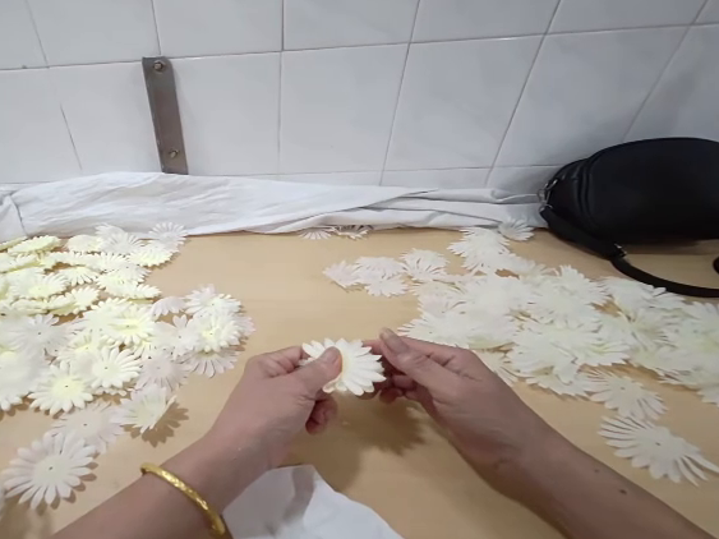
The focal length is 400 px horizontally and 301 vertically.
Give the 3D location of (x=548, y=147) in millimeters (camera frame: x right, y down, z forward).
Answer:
(244, -225, 673)

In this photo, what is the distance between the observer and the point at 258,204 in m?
0.561

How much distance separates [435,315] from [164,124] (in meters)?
0.460

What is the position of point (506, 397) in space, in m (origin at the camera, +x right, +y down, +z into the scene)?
(0.077, 0.096, 0.271)

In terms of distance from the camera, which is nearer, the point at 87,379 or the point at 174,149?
the point at 87,379

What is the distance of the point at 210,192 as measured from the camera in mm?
543

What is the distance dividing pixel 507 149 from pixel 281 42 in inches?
14.33

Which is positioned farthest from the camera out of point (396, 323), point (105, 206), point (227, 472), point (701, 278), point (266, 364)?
point (701, 278)

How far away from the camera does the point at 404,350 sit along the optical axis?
0.922 feet

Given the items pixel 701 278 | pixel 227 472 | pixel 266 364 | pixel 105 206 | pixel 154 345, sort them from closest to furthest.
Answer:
pixel 227 472 < pixel 266 364 < pixel 154 345 < pixel 105 206 < pixel 701 278

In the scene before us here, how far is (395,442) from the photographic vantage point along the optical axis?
1.021ft

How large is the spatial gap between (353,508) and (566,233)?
523mm

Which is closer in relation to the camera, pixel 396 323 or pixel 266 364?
pixel 266 364

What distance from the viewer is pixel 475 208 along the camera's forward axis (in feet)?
2.168

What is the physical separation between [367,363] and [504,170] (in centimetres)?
51.8

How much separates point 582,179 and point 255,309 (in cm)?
46.8

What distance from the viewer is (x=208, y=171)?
0.552 metres

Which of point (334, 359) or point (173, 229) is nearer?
point (334, 359)

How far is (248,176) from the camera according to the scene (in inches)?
22.55

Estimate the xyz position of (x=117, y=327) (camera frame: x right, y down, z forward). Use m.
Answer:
(-0.222, 0.074, 0.331)

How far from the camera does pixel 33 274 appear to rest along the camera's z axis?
1.249ft

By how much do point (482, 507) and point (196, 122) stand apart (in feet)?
1.918

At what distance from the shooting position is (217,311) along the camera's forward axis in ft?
1.271
